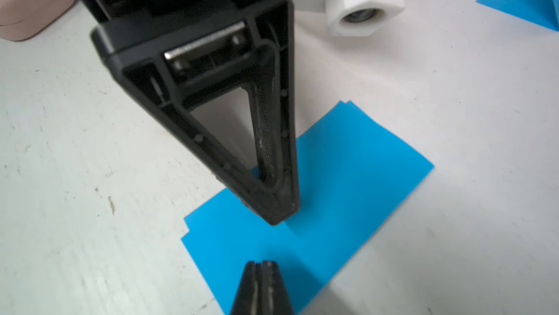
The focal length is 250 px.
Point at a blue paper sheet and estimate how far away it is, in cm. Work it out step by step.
Pixel: (360, 170)
Endpoints: (210, 288), (405, 143)
Apparent size = √((405 − 210)² + (288 − 143)²) = 243 px
Physical size ≈ 12.3 cm
Depth = focal length × physical size / apparent size = 250 × 12.3 / 243 = 12.7 cm
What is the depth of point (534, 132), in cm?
14.0
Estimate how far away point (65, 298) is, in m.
0.109
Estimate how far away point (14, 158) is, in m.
0.148
